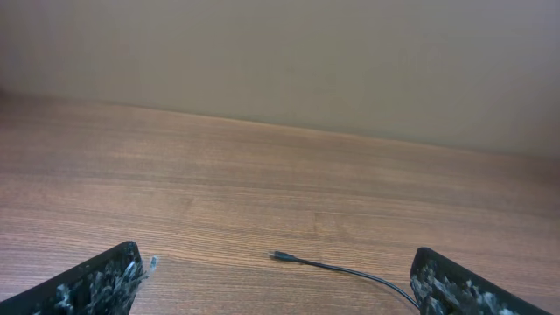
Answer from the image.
[INFO] the plug at pixel <279, 256> distance from lens: 31 cm
